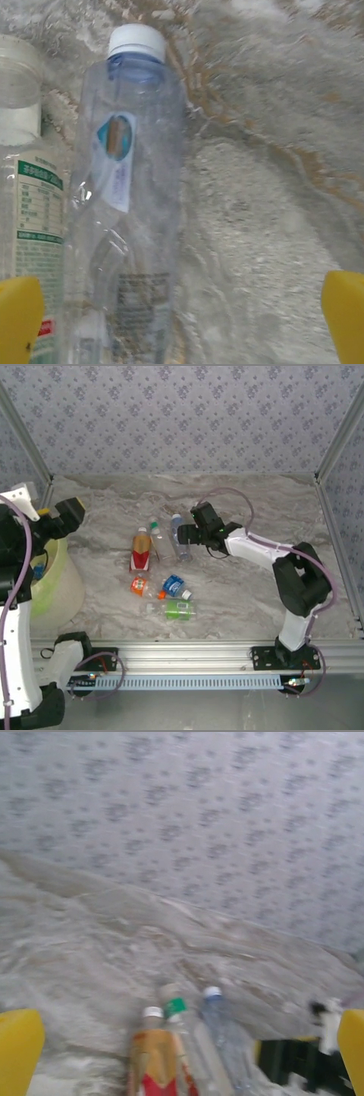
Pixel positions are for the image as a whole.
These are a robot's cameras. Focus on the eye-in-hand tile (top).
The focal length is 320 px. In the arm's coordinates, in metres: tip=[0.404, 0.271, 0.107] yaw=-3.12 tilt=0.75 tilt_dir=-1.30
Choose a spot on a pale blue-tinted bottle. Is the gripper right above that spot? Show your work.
Pale blue-tinted bottle: at (130, 185)
Spot straight below the gripper: (216, 275)
Error right in the image ~ -0.034 m
Error up in the image ~ 0.044 m
Image right, in the arm's axes = (cos(yaw), sin(yaw)) = (cos(-3.12), sin(-3.12)) = (-1.000, -0.022)
Image up, in the arm's axes = (-sin(yaw), cos(yaw)) = (0.022, -1.000)
Move = error right * image right + error up * image up = -0.034 * (-1.000, -0.022) + 0.044 * (0.022, -1.000) = (0.035, -0.043) m
New position = tip + move = (0.404, 0.271) + (0.035, -0.043) = (0.439, 0.228) m
Distance to move = sqrt(0.035**2 + (-0.043)**2) = 0.055 m
Lined up (within 0.02 m)? 0.055 >= 0.02, so no
